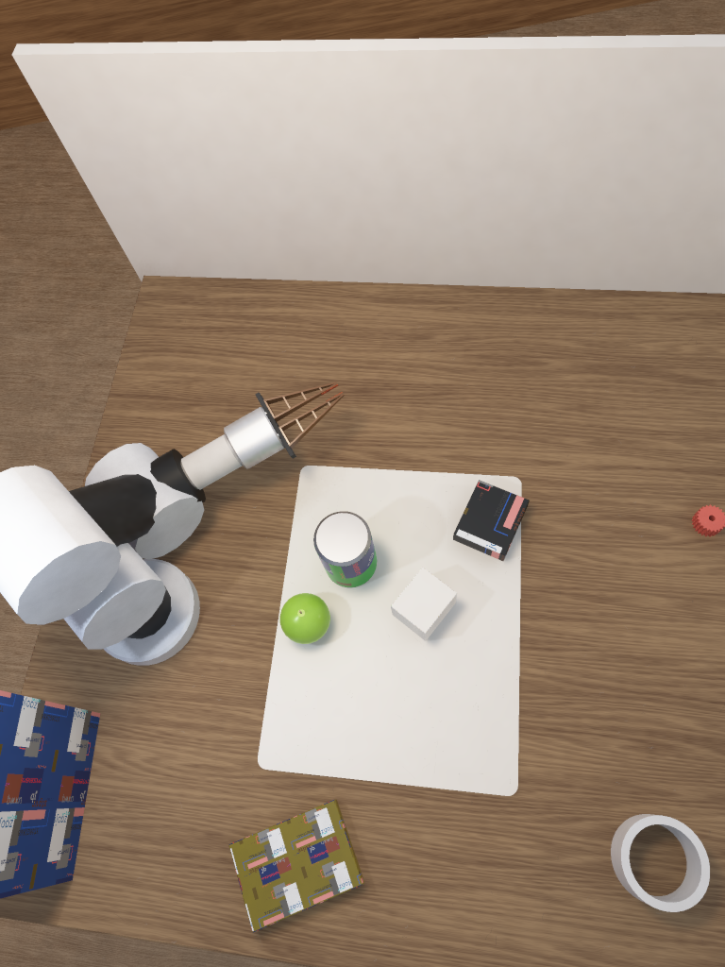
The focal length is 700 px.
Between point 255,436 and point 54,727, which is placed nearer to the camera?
point 54,727

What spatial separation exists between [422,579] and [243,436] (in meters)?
0.30

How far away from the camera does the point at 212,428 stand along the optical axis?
43.10 inches

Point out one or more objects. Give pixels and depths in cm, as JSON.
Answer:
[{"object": "can", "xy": [345, 549], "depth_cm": 87.6}, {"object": "box", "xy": [491, 520], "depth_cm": 96.1}]

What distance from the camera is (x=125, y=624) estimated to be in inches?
32.15

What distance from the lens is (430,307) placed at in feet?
3.77

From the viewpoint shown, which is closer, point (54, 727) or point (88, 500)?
point (88, 500)

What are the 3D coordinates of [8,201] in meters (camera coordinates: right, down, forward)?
(-1.342, -1.070, 2.645)

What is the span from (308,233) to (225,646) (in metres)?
0.64

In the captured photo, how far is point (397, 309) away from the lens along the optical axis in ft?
3.79

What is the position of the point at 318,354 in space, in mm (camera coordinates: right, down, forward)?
(-71, -209, 1132)

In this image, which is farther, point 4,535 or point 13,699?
point 13,699

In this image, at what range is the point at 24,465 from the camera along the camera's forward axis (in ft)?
7.13

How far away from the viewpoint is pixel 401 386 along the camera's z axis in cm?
109.4

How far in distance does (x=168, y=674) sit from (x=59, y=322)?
1828mm

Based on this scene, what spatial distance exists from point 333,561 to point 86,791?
1.427ft

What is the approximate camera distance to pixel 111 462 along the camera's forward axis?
3.015 feet

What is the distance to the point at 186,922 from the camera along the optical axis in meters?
0.83
